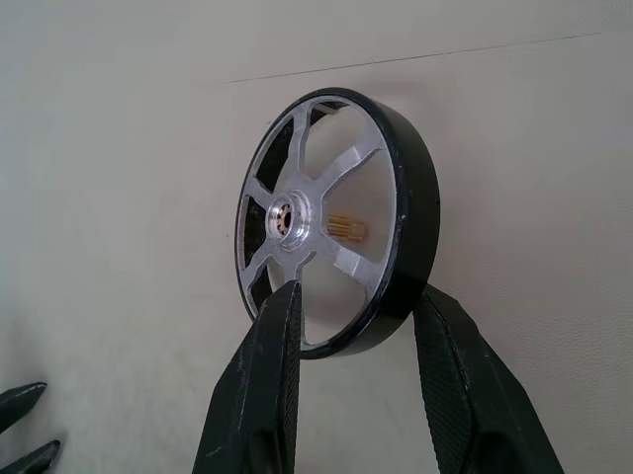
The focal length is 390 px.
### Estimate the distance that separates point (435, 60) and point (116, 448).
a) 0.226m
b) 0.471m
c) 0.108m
a) 0.226m

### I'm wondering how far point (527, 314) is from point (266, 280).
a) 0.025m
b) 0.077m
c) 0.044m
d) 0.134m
b) 0.077m

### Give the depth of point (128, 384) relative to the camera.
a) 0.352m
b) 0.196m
b) 0.196m

